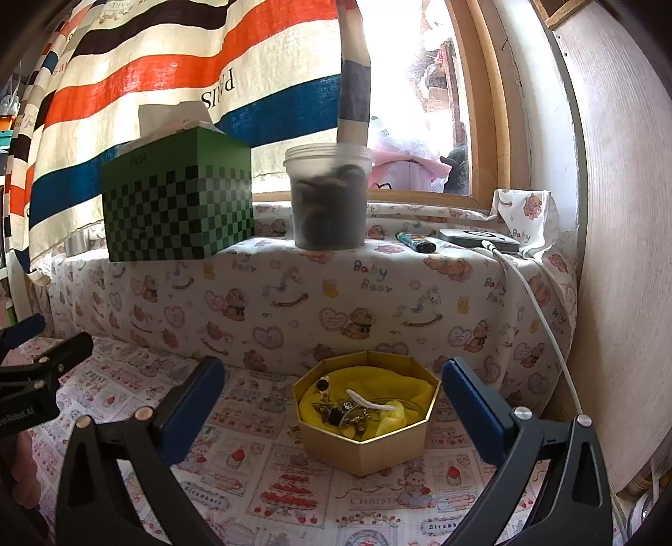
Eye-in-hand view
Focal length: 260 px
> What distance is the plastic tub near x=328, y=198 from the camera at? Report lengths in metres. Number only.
0.235
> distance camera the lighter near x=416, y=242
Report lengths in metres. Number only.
0.244
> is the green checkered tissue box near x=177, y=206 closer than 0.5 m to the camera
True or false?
true
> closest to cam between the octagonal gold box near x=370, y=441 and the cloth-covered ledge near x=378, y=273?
octagonal gold box
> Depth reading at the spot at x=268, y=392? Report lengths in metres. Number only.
0.248
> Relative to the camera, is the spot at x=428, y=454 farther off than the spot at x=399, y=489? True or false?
true
